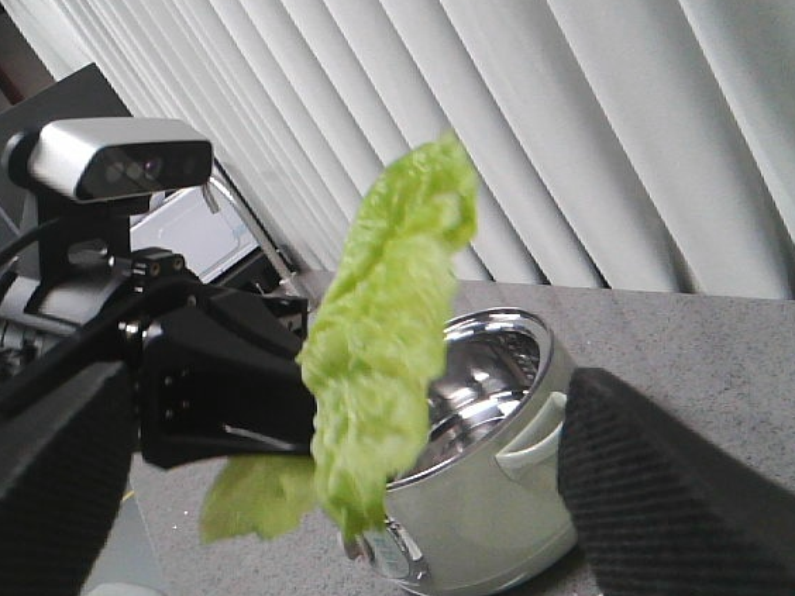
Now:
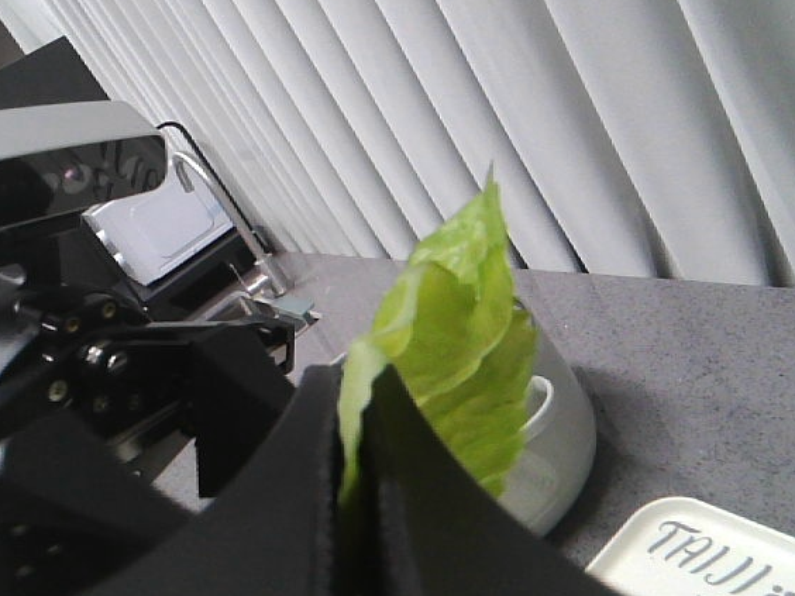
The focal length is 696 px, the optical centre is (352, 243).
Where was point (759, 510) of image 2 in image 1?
hidden
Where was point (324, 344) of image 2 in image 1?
hidden
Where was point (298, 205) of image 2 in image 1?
[321, 224]
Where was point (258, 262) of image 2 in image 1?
[283, 281]
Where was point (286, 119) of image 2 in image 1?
[309, 140]
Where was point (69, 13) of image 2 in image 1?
[99, 42]
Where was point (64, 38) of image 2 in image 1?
[93, 65]
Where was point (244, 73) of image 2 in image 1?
[267, 97]
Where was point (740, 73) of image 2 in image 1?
[752, 91]
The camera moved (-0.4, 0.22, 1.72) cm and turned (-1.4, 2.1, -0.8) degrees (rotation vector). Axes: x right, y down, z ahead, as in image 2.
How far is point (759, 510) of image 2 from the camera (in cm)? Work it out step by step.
In image 1: hidden, so can't triangulate
Depth by eye ≈ 49.6 cm
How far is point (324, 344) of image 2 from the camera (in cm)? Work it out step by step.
In image 1: hidden, so can't triangulate
Depth by eye ≈ 120.4 cm
